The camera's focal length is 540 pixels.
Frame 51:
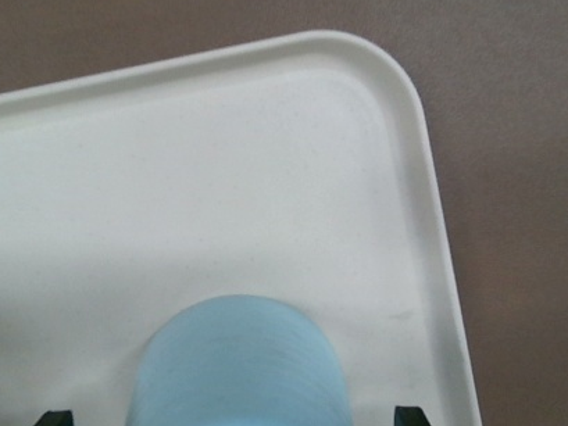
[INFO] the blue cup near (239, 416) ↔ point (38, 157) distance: 117 mm
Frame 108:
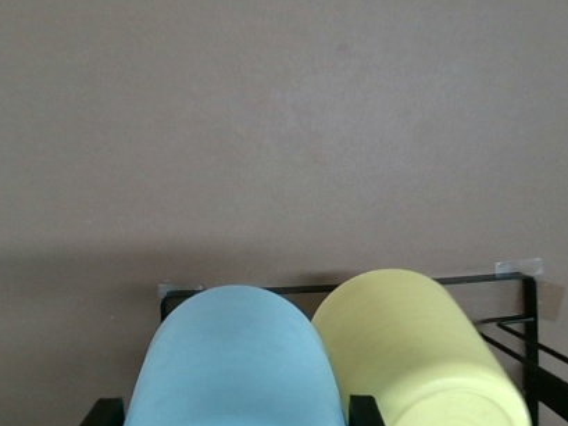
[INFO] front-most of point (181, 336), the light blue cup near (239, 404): The light blue cup near (239, 404)
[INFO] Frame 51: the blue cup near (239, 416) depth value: 112 mm
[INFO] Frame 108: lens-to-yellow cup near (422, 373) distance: 180 mm
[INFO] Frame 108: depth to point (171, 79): 319 mm
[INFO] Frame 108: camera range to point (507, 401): 178 mm
